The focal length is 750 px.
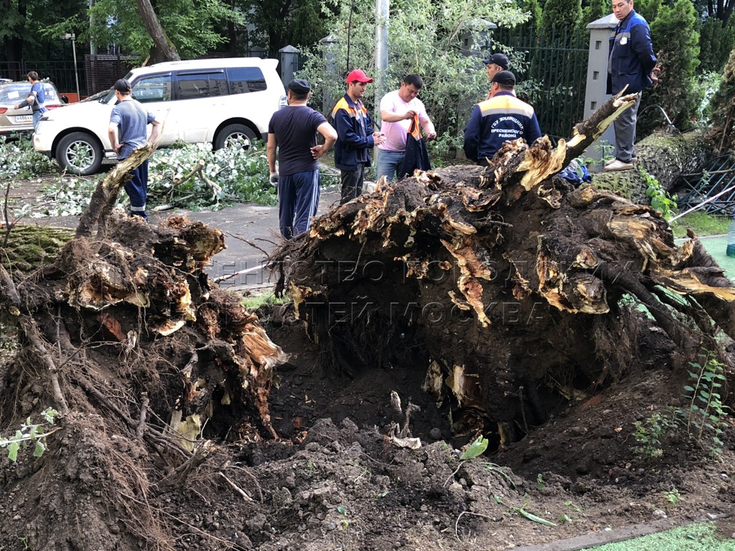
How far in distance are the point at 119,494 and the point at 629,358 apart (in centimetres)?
293

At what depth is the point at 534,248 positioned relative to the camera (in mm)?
4348

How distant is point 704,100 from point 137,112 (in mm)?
10244

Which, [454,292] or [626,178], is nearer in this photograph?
[454,292]

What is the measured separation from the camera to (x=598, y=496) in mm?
3781

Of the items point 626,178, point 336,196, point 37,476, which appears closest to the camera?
point 37,476

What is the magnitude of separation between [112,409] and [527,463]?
2.26 m

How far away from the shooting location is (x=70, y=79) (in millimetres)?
32117

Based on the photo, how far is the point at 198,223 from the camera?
14.7ft

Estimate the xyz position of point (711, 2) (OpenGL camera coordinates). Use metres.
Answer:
(15.97, 12.74, -36.70)

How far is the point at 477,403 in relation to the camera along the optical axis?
479cm

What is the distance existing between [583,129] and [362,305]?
6.56ft

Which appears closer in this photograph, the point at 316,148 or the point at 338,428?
the point at 338,428

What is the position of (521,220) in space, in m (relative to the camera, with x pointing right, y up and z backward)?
(0.89, 0.32, -4.48)

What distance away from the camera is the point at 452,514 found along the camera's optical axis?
3.53 m

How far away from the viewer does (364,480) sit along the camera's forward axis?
12.2 feet

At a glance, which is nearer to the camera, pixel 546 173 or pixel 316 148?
pixel 546 173

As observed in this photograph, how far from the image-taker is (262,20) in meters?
28.2

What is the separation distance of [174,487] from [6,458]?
2.89ft

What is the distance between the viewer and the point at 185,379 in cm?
408

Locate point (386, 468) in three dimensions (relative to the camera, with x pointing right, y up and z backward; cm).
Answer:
(9, -98, -383)

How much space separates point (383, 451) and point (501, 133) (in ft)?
11.6

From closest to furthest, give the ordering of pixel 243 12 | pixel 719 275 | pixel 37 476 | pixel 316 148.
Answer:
1. pixel 37 476
2. pixel 719 275
3. pixel 316 148
4. pixel 243 12
